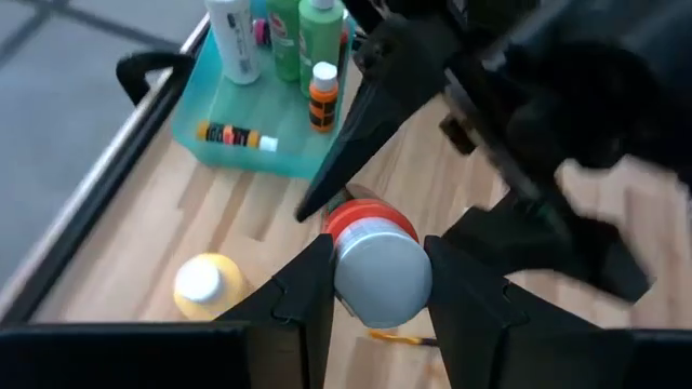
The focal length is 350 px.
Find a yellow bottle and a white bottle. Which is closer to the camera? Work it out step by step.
Yellow bottle: at (210, 285), depth ~ 22.9 cm
White bottle: at (236, 28), depth ~ 40.5 cm
Comparison: 22.9 < 40.5
Closer to the camera: yellow bottle
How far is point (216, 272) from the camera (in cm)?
23.3
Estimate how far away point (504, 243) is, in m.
0.143
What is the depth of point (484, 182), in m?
0.477
